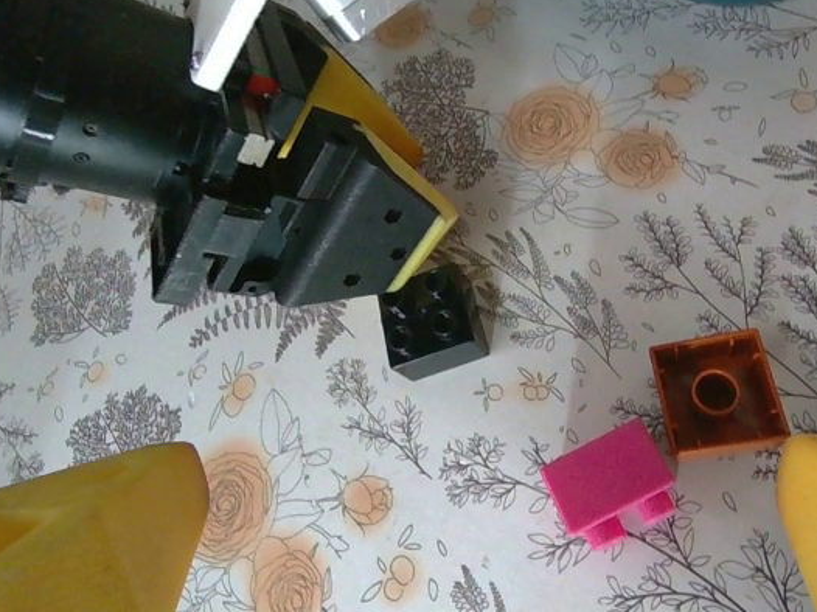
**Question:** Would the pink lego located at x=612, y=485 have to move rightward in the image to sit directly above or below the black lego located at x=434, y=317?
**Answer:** no

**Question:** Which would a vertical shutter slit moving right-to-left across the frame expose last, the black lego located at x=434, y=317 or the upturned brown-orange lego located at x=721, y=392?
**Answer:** the black lego

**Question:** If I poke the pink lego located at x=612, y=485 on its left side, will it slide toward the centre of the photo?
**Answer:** no

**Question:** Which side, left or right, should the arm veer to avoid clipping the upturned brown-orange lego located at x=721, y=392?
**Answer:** left

